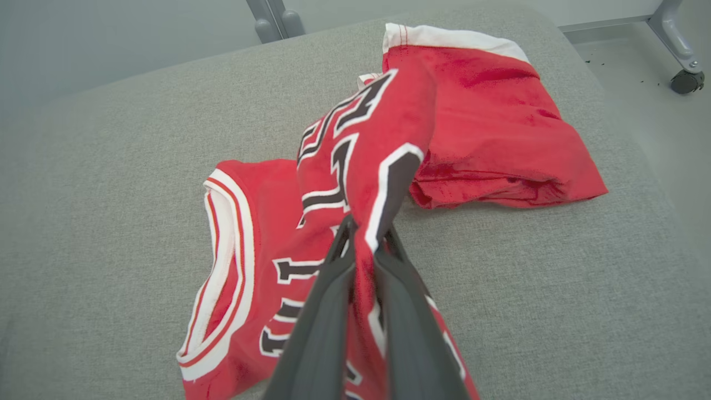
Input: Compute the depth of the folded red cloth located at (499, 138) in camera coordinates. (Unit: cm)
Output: Roughly 18.5 cm from the viewpoint.
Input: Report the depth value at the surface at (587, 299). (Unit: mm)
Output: I'd say 191 mm.
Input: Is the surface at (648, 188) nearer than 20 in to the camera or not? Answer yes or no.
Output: yes
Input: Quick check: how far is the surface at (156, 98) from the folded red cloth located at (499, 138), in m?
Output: About 0.405 m apart.
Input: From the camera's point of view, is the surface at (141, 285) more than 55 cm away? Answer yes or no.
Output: no
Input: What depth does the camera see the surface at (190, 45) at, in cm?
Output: Approximately 64.6 cm.
